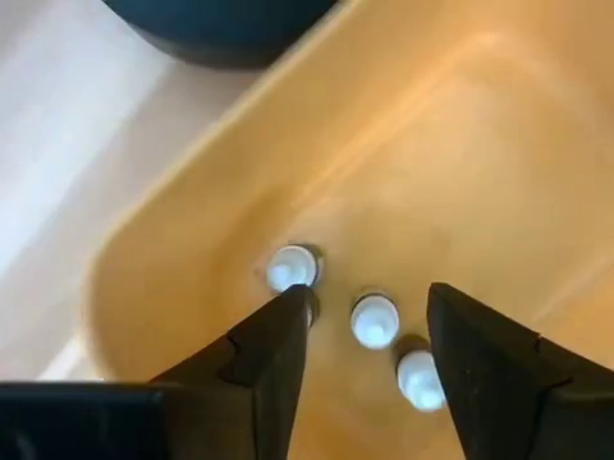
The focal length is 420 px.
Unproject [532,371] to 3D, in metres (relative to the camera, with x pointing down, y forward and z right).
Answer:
(0.022, 0.061, 0.034)

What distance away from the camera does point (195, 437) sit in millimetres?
41

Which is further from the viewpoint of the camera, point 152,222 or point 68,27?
point 68,27

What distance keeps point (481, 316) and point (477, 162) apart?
11.0 centimetres

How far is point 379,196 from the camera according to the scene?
18.0 cm

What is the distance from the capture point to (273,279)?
0.161 meters

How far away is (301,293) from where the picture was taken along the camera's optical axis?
0.329 feet

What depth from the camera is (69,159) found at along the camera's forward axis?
0.667 feet

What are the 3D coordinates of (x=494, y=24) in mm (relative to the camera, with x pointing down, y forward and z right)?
(-88, 172, 80)

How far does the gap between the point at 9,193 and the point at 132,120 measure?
7.0cm

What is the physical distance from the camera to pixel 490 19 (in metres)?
0.171

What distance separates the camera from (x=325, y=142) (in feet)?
0.548

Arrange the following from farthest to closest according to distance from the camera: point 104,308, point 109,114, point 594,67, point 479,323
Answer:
point 109,114
point 594,67
point 104,308
point 479,323

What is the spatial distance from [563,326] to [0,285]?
260 mm

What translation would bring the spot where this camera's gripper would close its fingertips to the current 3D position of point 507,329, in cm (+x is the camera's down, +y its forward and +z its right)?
(-0.1, -3.2, 2.1)

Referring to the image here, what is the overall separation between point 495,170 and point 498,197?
1.2 cm

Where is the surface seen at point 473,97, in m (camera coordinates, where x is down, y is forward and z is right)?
(-0.057, 0.175, 0.073)

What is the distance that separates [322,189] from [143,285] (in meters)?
0.082

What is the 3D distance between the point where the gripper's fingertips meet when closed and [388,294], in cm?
7.4

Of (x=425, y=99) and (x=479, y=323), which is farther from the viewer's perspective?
(x=425, y=99)

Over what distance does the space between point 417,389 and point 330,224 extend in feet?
0.249

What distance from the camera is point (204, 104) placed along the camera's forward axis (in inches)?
7.66

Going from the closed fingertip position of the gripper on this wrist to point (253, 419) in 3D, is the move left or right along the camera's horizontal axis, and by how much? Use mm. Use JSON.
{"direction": "left", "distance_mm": 25}

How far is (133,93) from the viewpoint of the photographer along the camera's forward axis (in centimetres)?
19.9

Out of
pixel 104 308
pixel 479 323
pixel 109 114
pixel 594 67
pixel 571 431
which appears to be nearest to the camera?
pixel 571 431

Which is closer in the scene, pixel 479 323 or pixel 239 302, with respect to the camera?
pixel 479 323

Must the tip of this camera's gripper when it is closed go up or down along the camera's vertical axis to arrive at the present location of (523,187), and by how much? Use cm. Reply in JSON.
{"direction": "up", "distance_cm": 3.9}
